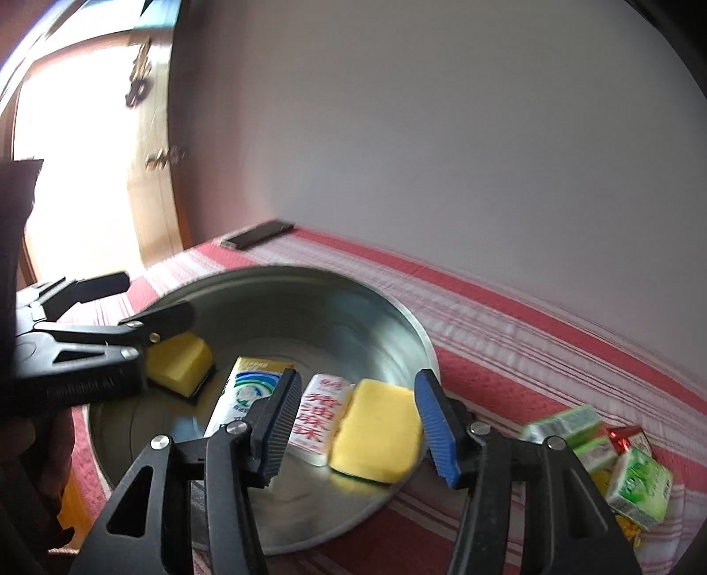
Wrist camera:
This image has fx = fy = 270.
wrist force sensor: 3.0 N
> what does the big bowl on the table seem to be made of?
shiny metal
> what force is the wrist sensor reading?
3.0 N
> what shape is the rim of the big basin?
the rim of the basin is round.
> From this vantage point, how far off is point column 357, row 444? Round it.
16 centimetres
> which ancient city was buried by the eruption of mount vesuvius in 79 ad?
pompeii
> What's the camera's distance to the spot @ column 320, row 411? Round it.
18 centimetres
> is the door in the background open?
yes, the door is standing open.
